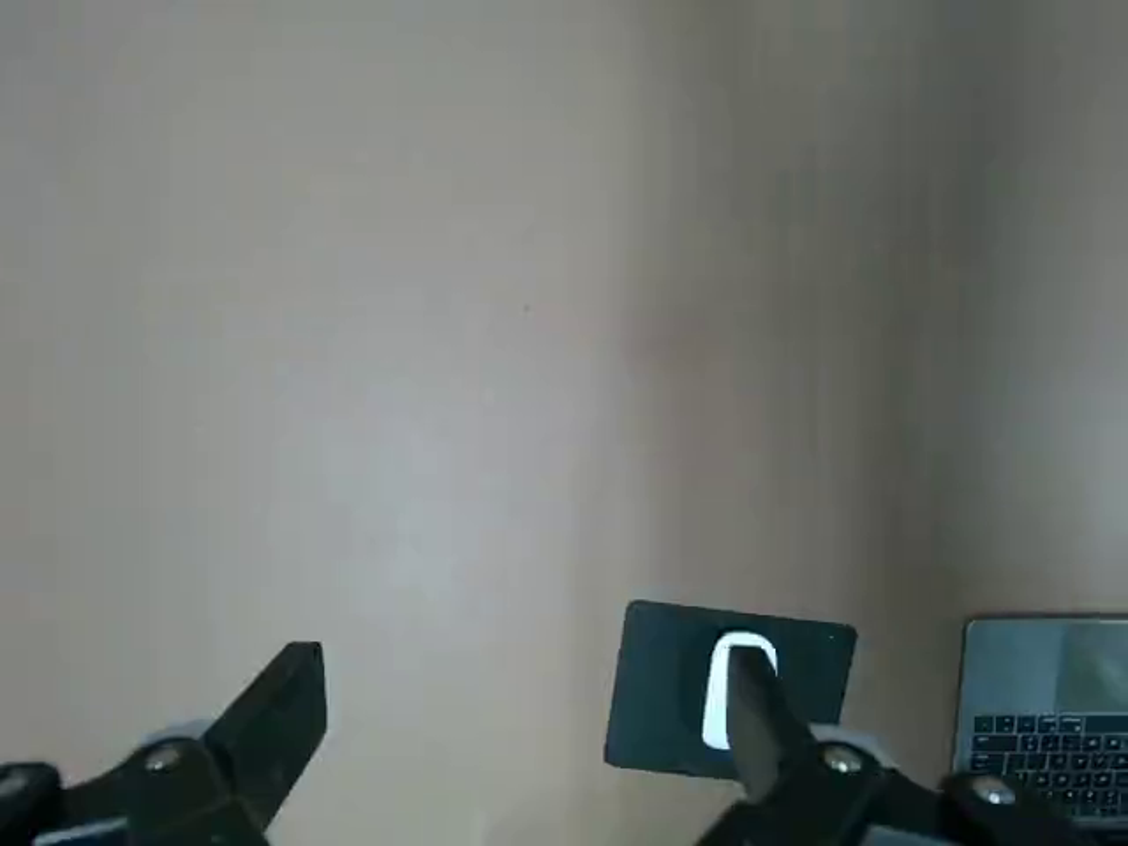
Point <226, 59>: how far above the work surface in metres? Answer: 0.000 m
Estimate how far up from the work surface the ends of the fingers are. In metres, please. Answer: 0.423 m
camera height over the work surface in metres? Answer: 0.569 m
